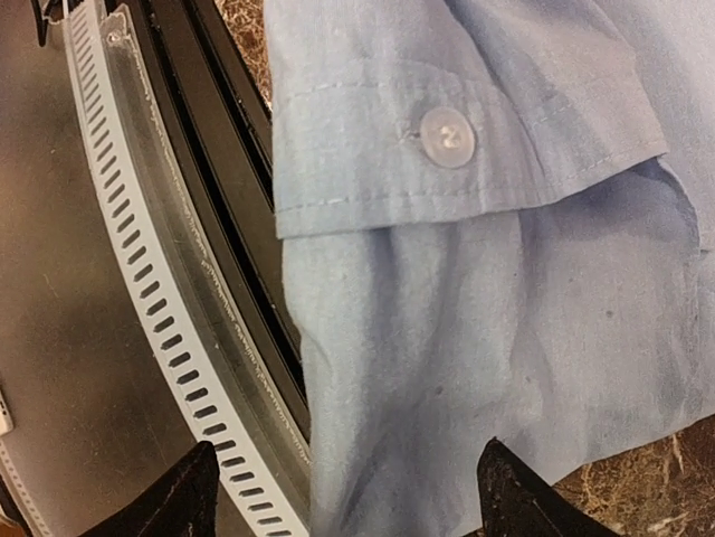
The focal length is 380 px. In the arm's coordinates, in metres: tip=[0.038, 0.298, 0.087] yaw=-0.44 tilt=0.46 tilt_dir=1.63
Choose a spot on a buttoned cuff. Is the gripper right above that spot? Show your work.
Buttoned cuff: pixel (448, 137)
Where the gripper would land: (348, 463)
Offset right in the picture ≈ 0.023 m
Offset up in the picture ≈ 0.077 m
Picture right, in the arm's axes = (cos(yaw), sin(yaw)) = (cos(-0.44), sin(-0.44)) = (0.905, -0.426)
Picture up, in the arm's axes = (-sin(yaw), cos(yaw)) = (0.426, 0.905)
Move = offset right × picture right + offset up × picture up = 0.023 × (0.905, -0.426) + 0.077 × (0.426, 0.905) = (0.054, 0.060) m
New position = tip + move = (0.038, 0.298) + (0.054, 0.060) = (0.092, 0.358) m
Distance to move = √(0.054² + 0.060²) = 0.081 m
Lined up (within 0.02 m)? 0.081 ≥ 0.02, so no
